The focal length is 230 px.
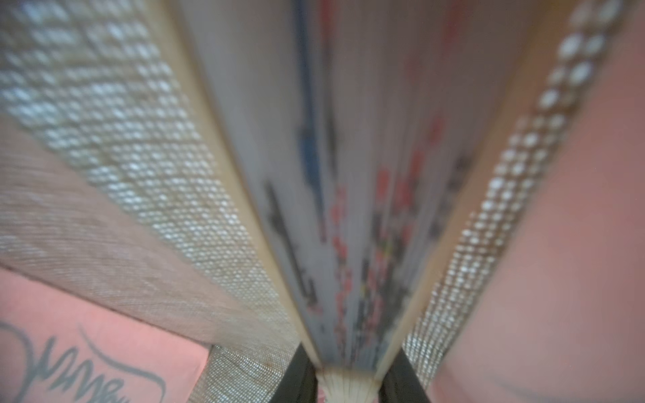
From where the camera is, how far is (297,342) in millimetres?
175

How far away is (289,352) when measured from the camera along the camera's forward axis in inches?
7.34

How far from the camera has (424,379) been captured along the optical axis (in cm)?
16.8

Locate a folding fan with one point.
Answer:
(349, 209)

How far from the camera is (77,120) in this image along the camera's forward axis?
0.179 feet

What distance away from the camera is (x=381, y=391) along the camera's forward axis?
75 mm

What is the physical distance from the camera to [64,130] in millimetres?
56
